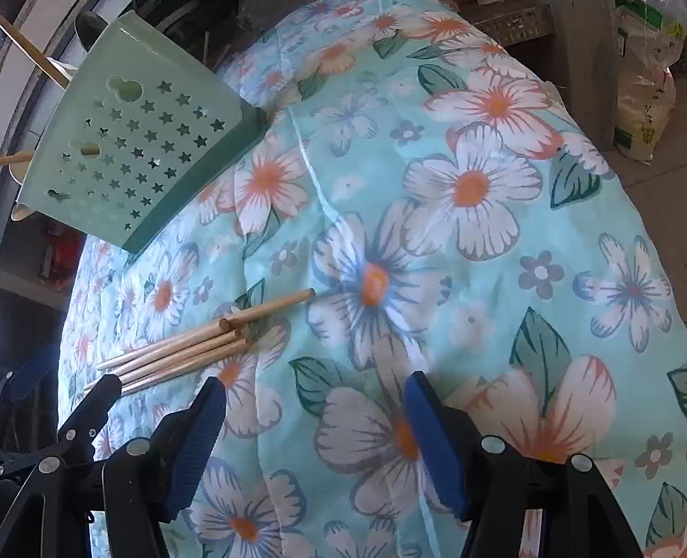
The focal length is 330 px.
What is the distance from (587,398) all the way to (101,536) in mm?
336

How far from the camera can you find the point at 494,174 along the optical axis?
0.420 ft

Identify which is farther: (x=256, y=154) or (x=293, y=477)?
(x=256, y=154)

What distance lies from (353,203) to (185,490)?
13.6cm

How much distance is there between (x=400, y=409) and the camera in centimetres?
11.3

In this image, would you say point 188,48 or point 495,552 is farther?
point 188,48

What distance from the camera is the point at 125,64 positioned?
0.455 ft

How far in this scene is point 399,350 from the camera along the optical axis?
0.395ft

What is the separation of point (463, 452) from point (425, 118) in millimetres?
153

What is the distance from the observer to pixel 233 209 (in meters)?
0.190

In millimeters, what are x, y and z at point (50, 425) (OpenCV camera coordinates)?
(-1164, 578, 838)

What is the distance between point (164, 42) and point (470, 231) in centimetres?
22.2

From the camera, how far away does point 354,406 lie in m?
0.119

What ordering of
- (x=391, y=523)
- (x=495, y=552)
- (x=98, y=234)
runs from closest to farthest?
1. (x=495, y=552)
2. (x=391, y=523)
3. (x=98, y=234)

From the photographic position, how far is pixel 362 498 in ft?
0.340

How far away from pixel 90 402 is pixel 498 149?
0.799ft

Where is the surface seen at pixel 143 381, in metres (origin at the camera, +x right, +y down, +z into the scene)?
(-0.130, 0.066, 0.181)

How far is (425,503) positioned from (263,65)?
35.3 cm

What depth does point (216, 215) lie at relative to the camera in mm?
194

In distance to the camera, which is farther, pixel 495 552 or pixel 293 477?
pixel 293 477

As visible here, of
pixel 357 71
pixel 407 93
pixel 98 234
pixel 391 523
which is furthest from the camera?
pixel 98 234

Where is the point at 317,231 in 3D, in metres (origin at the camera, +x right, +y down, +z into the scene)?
(-0.012, -0.023, 0.159)

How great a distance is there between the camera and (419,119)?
0.516ft
